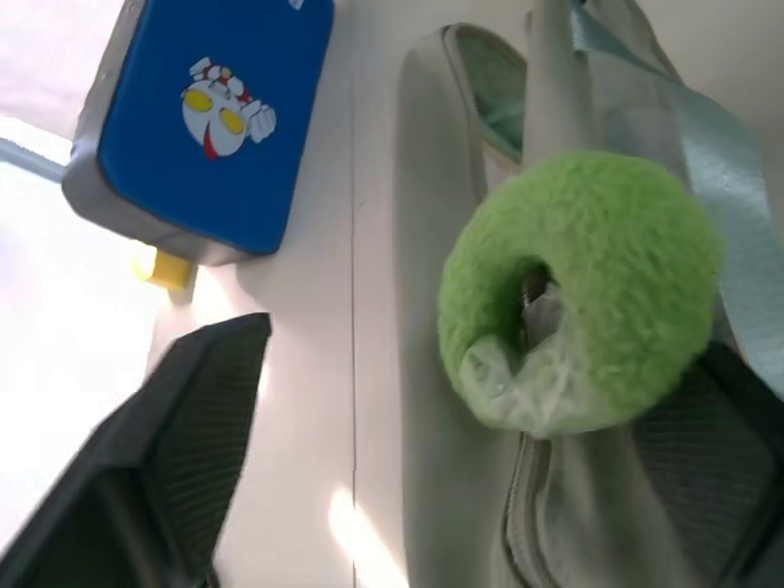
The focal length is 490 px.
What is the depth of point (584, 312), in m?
0.07
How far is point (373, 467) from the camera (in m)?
0.31
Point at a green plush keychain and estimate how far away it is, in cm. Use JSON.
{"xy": [625, 244], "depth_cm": 6.7}
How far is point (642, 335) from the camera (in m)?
0.07
